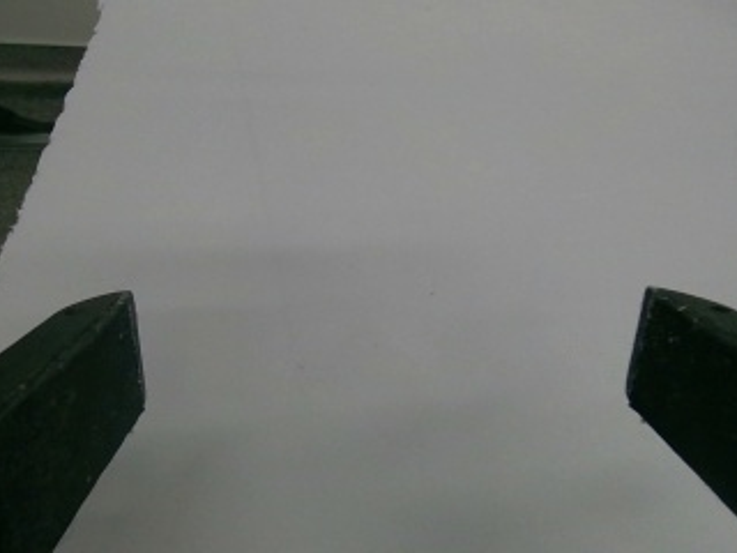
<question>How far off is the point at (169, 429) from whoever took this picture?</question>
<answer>154 millimetres</answer>
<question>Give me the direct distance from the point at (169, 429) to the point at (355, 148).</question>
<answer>168 millimetres</answer>
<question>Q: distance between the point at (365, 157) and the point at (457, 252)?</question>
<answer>72 millimetres</answer>
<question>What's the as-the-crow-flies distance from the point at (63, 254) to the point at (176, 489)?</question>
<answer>105 millimetres</answer>
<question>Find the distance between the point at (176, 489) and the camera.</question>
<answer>144 millimetres</answer>
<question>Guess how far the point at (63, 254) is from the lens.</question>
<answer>187 millimetres</answer>
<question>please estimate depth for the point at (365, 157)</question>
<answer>257 millimetres</answer>
